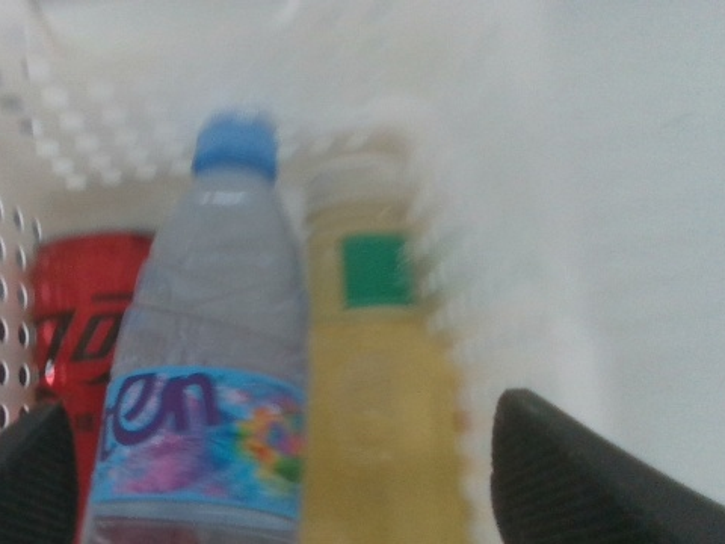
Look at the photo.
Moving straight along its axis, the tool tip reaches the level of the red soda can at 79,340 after 6.0 inches.
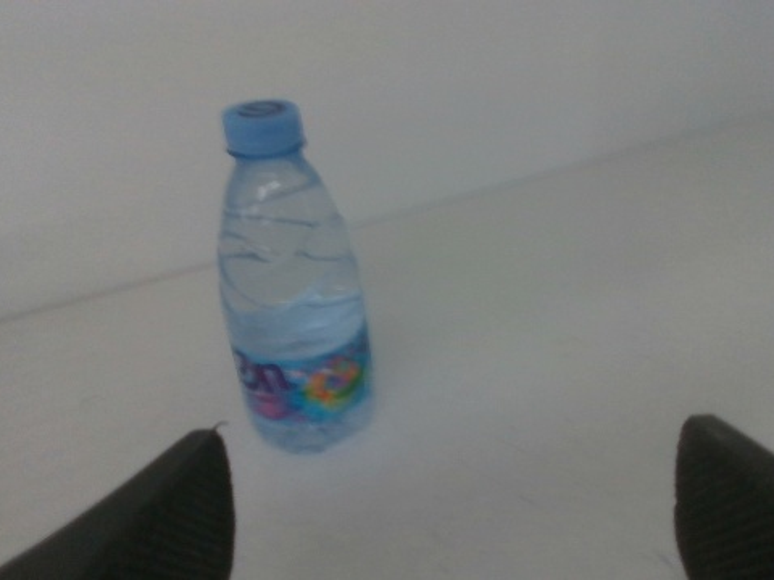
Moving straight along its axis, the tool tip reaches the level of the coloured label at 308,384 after 7.6 inches.
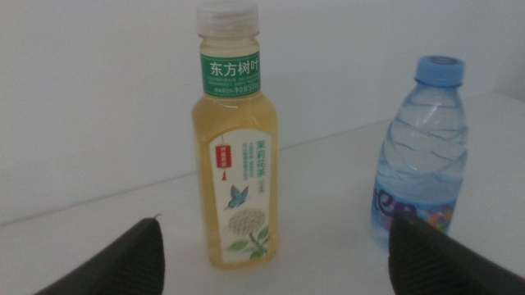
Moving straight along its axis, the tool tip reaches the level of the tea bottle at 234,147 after 5.2 inches.
